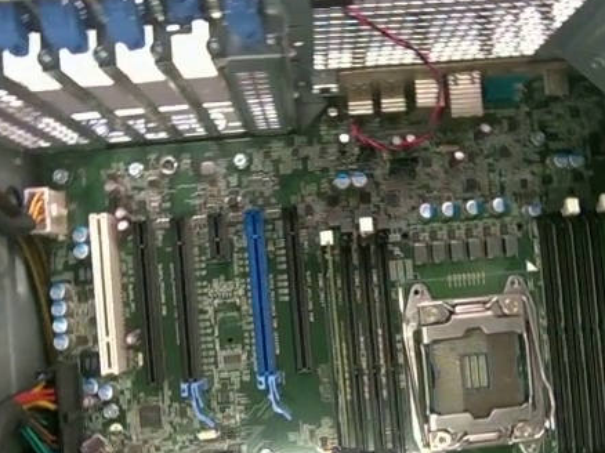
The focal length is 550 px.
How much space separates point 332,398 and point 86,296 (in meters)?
0.149

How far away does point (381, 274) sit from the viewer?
302mm

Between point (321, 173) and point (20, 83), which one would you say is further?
point (321, 173)

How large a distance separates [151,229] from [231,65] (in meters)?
0.128

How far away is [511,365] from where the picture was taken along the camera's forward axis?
298 millimetres

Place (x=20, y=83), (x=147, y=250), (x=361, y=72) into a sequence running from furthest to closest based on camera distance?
(x=147, y=250) → (x=361, y=72) → (x=20, y=83)

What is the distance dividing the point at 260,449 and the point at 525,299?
0.566 ft

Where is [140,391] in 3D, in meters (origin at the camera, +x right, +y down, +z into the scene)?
(-0.091, 0.093, 0.305)

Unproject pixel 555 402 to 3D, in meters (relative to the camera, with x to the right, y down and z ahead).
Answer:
(0.145, 0.100, 0.294)

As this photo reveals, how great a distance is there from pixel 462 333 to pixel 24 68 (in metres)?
0.240

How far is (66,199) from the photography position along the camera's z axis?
0.316 meters

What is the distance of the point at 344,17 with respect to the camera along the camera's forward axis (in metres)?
0.225

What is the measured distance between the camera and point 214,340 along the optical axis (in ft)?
1.004

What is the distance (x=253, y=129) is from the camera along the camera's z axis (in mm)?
304

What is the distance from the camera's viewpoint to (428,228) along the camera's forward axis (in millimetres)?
308

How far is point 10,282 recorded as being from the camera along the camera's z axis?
0.945ft

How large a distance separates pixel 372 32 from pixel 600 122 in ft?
0.536

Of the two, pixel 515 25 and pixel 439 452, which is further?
pixel 439 452

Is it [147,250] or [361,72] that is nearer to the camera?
[361,72]

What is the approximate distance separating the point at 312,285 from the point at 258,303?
3.2 cm

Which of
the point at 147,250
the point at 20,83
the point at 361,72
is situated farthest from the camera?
the point at 147,250

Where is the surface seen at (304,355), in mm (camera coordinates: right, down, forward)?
(1, 71, 297)

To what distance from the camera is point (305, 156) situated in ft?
1.034
